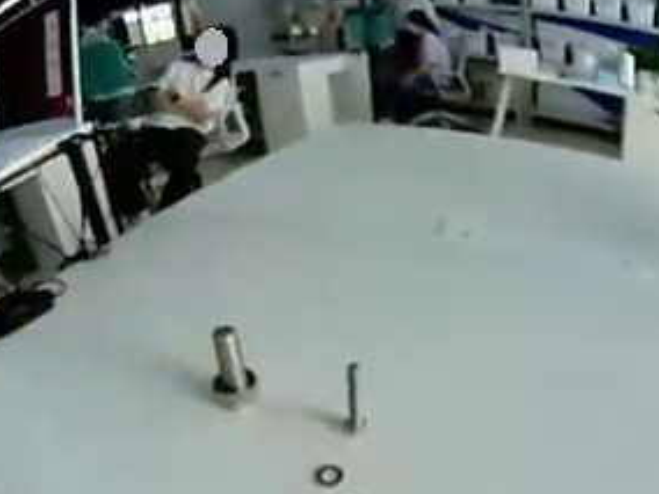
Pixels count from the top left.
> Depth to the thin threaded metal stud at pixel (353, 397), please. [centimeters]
32 cm.
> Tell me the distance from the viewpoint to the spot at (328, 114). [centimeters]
382 cm.
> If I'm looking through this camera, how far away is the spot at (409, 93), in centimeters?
421 cm.
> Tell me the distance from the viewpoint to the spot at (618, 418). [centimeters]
33 cm.
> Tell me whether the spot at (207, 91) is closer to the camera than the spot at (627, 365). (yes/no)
No.
